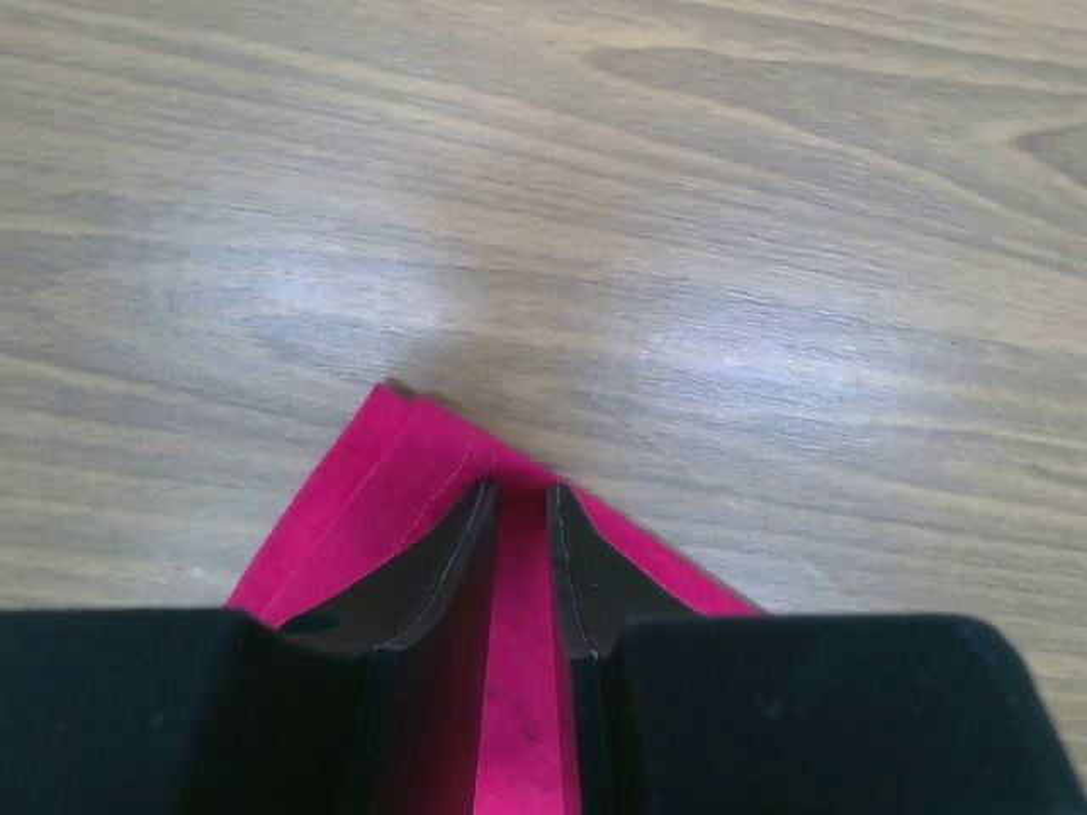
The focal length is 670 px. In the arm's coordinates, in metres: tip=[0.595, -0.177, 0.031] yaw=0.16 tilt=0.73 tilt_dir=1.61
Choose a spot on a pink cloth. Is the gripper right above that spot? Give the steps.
Pink cloth: at (405, 457)
Spot straight below the gripper: (518, 494)
Offset right in the picture ≈ -0.026 m
Offset up in the picture ≈ 0.009 m
Picture right, in the arm's axes = (cos(yaw), sin(yaw)) = (cos(0.16), sin(0.16)) = (0.987, 0.159)
Picture up, in the arm's axes = (-sin(yaw), cos(yaw)) = (-0.159, 0.987)
Move = offset right · picture right + offset up · picture up = -0.026 · (0.987, 0.159) + 0.009 · (-0.159, 0.987) = (-0.027, 0.005) m
Target = tip + move = (0.595, -0.177) + (-0.027, 0.005) = (0.568, -0.172) m
Length of the move = √((-0.027)² + 0.005²) = 0.027 m
Lined up (within 0.02 m)? 0.027 ≥ 0.02, so no
